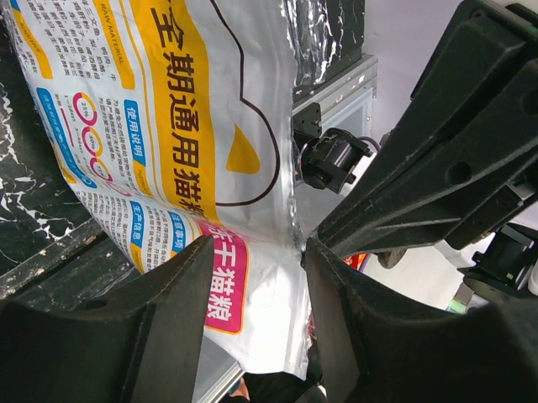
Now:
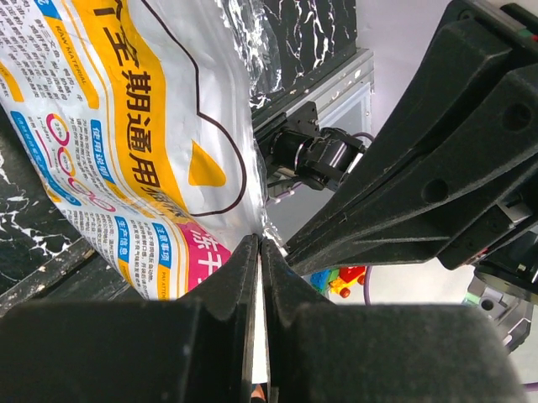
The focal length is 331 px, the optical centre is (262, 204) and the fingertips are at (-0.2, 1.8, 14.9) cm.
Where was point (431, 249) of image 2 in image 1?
[440, 232]
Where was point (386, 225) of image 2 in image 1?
[411, 208]
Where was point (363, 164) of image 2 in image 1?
[383, 154]
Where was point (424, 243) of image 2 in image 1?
[436, 226]
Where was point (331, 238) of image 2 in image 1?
[358, 224]
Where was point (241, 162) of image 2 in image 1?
[276, 151]
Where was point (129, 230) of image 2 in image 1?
[144, 215]
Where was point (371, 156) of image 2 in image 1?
[391, 145]
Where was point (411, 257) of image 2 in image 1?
[422, 240]
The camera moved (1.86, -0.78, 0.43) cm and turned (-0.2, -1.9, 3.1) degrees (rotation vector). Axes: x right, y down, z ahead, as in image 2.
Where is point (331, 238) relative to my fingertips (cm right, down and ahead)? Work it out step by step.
Match in image 1: (358, 224)
Lens distortion: small
Corrected for the turn = (358, 224) rotated by (0.2, 1.9, -3.1) degrees = (371, 217)
Disparity in x = 371 − 331 = 40 px
Pixels from centre = 371 − 262 = 109 px
Depth = (focal length × move right − pixels from centre × move ahead) ÷ disparity = (331 × 1.86 − 109 × 0.43) ÷ 40 = (615.66 − 46.87) ÷ 40 = 568.79 ÷ 40 = 14.2 cm
Right of the camera = (x − centre x) × depth ÷ focal length = (331 − 262) × 14.2 ÷ 331 = 3.0 cm
Down from the camera = (y − centre y) × depth ÷ focal length = (238 − 204) × 14.2 ÷ 331 = 1.5 cm
Offset = (right, down, depth) − fingertips = (3.0, 1.5, 14.2) − (-0.2, 1.8, 14.9) = (3.2, -0.3, -0.7) cm
Would closing now pinch that exact spot? maybe
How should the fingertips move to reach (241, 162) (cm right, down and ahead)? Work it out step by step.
Match in image 1: (276, 151)
Lens distortion: small
Corrected for the turn = (276, 151) rotated by (0.2, 1.9, -3.1) degrees = (284, 149)
Disparity in x = 284 − 241 = 43 px
Pixels from centre = 284 − 262 = 22 px
Depth = (focal length × move right − pixels from centre × move ahead) ÷ disparity = (331 × 1.86 − 22 × 0.43) ÷ 43 = (615.66 − 9.46) ÷ 43 = 606.2 ÷ 43 = 14.1 cm
Right of the camera = (x − centre x) × depth ÷ focal length = (241 − 262) × 14.1 ÷ 331 = -0.9 cm
Down from the camera = (y − centre y) × depth ÷ focal length = (162 − 204) × 14.1 ÷ 331 = -1.8 cm
Offset = (right, down, depth) − fingertips = (-0.9, -1.8, 14.1) − (-0.2, 1.8, 14.9) = (-0.7, -3.6, -0.8) cm
Would closing now pinch that exact spot? no
